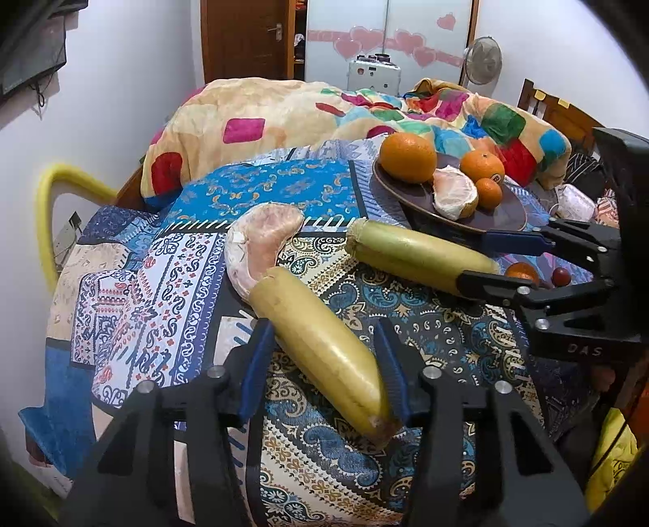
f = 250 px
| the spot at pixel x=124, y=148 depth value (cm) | 101.2 |
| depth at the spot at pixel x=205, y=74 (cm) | 180.5 |
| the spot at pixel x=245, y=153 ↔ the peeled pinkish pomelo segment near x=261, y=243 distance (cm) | 36.8 |
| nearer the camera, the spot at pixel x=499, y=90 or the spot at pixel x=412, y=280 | spot at pixel x=412, y=280 |
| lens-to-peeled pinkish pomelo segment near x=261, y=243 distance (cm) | 17.9 |
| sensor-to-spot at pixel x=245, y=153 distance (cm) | 45.9 |
